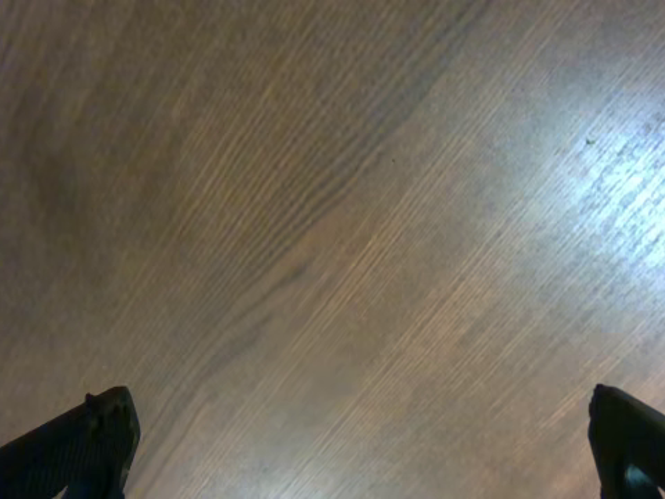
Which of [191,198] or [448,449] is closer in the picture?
[191,198]

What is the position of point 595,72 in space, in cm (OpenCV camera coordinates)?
(12.8, -8.6, 21.1)

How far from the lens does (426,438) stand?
0.280 metres

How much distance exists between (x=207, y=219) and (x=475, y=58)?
15.5 cm

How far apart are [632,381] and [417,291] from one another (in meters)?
0.151

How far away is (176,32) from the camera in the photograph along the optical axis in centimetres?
20.8

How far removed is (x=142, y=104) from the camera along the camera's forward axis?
0.218 meters

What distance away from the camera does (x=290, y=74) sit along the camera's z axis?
213 mm

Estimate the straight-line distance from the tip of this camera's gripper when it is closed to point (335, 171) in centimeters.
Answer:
15.2

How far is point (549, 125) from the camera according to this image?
0.219m

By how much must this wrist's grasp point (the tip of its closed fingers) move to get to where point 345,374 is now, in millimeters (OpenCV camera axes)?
(4, 39, 170)

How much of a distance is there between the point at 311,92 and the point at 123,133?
0.306 ft

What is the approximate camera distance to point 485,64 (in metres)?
0.211

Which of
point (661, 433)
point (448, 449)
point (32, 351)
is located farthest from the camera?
point (448, 449)

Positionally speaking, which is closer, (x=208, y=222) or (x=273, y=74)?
(x=273, y=74)

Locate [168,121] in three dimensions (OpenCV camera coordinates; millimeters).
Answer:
(-79, -62, 220)

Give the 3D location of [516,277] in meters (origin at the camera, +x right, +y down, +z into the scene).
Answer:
(0.102, 0.016, 0.245)

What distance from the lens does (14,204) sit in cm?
23.3

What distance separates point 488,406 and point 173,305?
0.196 metres

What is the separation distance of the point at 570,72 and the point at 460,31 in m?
0.058

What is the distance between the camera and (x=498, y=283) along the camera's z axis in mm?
246

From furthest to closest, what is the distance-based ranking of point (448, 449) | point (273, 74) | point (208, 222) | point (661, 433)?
point (448, 449) > point (208, 222) > point (273, 74) > point (661, 433)

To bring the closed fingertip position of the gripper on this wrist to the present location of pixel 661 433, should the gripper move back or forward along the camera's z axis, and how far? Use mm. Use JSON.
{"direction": "back", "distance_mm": 25}

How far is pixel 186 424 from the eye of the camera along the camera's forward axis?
0.276 metres

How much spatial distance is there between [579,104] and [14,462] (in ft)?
0.812

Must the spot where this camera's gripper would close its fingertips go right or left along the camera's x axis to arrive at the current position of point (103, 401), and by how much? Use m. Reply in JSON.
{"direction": "left", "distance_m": 0.049}

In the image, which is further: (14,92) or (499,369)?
(499,369)
